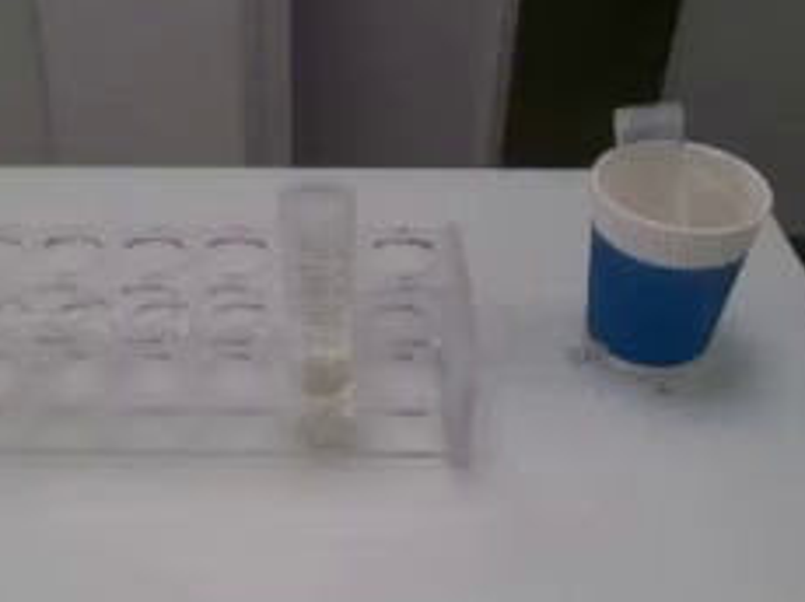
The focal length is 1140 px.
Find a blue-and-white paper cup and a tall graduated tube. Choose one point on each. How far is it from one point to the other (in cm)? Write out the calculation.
Blue-and-white paper cup: pixel (677, 225), depth ≈ 52.3 cm
Tall graduated tube: pixel (313, 201), depth ≈ 44.3 cm
Offset in the image plane ≈ 16.9 cm
Depth offset = 52.3 - 44.3 = 8.0 cm
Total distance = √(offset in the image plane² + depth offset²) = √(16.9² + 8.0²) = 18.7 cm
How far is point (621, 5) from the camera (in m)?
2.559
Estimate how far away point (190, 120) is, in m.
1.303
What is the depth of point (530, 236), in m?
0.631
